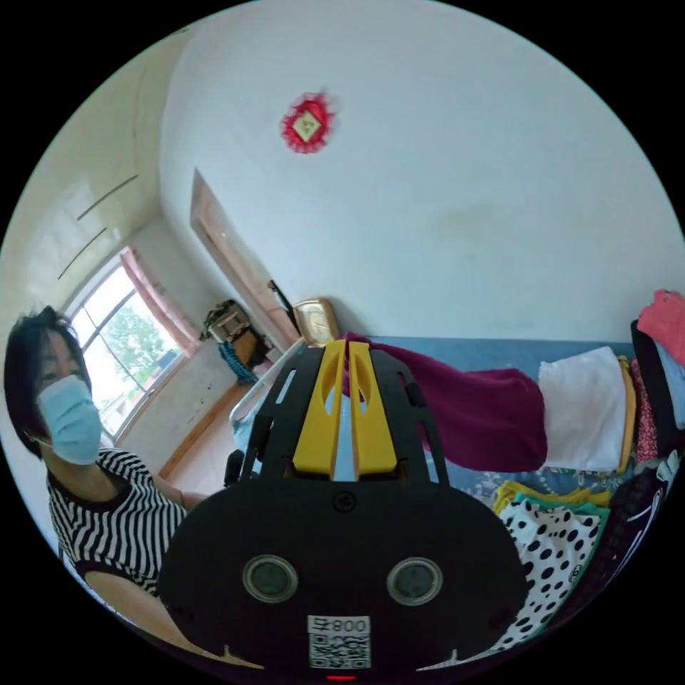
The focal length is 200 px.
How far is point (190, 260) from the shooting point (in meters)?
2.78

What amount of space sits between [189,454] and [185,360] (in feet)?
5.66

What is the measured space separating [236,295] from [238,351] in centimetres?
90.5

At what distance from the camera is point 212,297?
313.5cm

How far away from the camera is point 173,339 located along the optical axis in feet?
8.96

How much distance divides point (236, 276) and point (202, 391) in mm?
2340

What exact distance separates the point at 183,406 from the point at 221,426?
0.94 metres

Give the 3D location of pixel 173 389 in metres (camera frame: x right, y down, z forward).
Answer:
(-3.138, 0.748, 2.804)

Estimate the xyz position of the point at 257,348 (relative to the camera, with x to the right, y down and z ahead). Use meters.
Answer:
(-1.433, 0.004, 3.094)

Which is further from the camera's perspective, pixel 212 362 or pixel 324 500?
pixel 212 362

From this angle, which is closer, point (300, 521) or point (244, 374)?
point (300, 521)

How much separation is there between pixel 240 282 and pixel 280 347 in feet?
3.52

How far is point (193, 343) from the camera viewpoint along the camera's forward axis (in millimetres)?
2953

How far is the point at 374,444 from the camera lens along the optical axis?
0.06 metres

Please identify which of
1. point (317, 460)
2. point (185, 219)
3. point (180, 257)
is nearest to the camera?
point (317, 460)

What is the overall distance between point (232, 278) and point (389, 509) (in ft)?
9.47

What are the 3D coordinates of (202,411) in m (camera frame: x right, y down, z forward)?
(-2.700, 1.195, 3.113)

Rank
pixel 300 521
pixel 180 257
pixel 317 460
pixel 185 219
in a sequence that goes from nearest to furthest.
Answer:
pixel 300 521
pixel 317 460
pixel 185 219
pixel 180 257

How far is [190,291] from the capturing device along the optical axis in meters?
2.88

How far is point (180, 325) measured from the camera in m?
2.79

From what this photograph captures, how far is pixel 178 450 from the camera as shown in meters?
2.66

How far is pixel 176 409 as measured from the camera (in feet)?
9.22

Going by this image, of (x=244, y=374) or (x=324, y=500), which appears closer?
(x=324, y=500)
